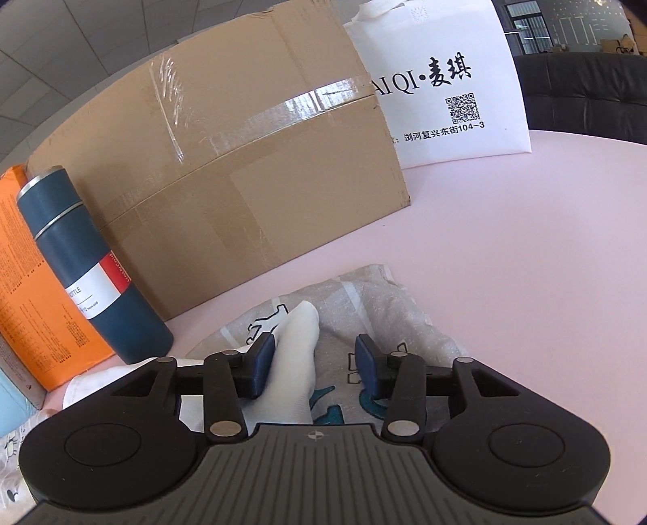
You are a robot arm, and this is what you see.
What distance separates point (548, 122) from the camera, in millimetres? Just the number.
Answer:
928
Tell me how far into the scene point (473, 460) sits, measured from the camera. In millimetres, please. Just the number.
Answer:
44
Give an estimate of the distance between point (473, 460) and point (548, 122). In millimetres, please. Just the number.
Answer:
1527
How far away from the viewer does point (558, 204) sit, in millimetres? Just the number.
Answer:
222
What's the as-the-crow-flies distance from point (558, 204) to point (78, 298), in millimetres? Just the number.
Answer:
476
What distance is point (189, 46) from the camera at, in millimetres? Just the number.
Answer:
229
